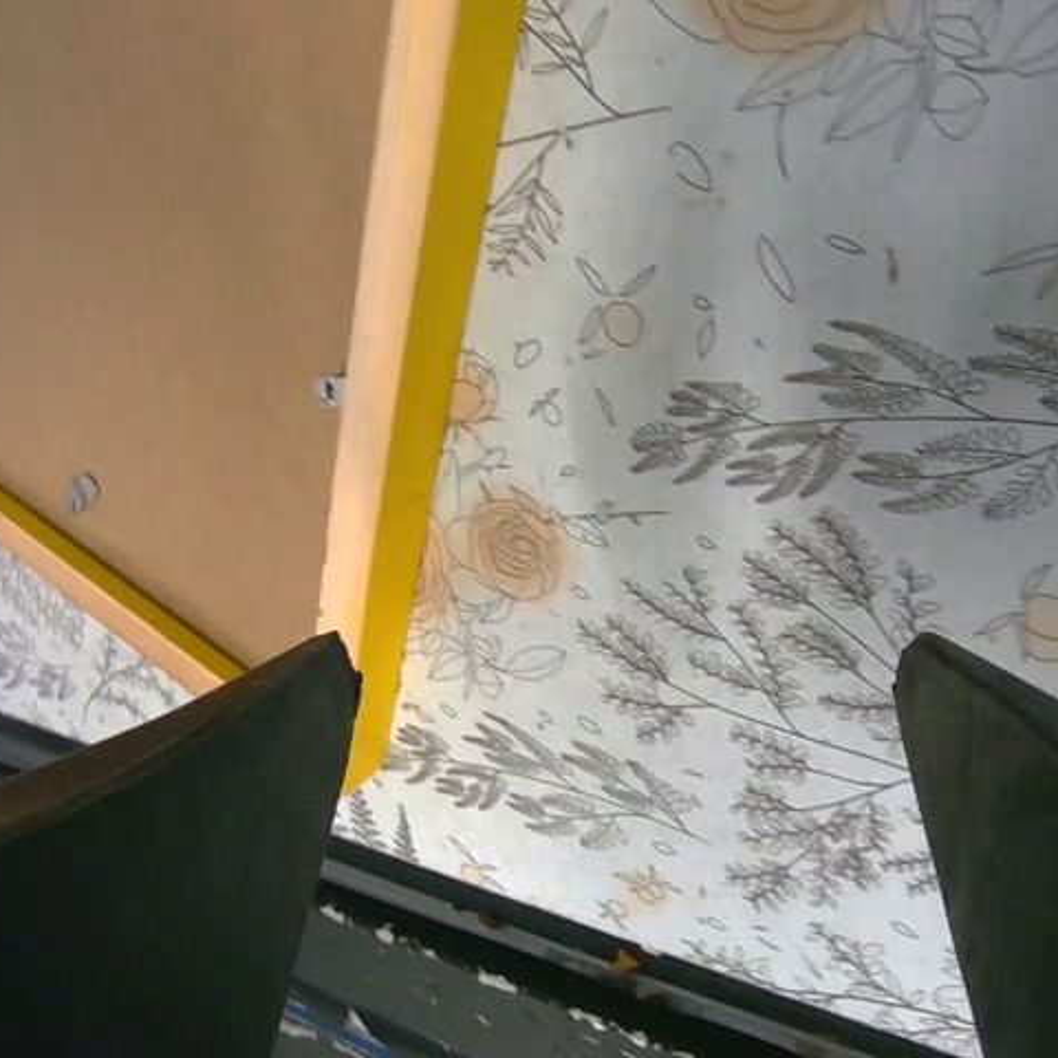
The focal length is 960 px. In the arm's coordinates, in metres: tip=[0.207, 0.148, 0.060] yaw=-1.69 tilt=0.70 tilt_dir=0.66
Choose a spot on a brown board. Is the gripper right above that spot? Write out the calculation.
Brown board: pixel (38, 186)
Spot straight below the gripper: (767, 535)
Gap right in the image ≈ -0.216 m
Gap up in the image ≈ 0.066 m
Image right, in the arm's axes = (cos(yaw), sin(yaw)) = (cos(-1.69), sin(-1.69)) = (-0.119, -0.993)
Image up, in the arm's axes = (-sin(yaw), cos(yaw)) = (0.993, -0.119)
Move = gap right × image right + gap up × image up = -0.216 × (-0.119, -0.993) + 0.066 × (0.993, -0.119) = (0.091, 0.207) m
Target = tip + move = (0.207, 0.148) + (0.091, 0.207) = (0.298, 0.355) m
Length of the move = √(0.091² + 0.207²) = 0.226 m
Lined up (within 0.02 m)? 0.226 ≥ 0.02, so no
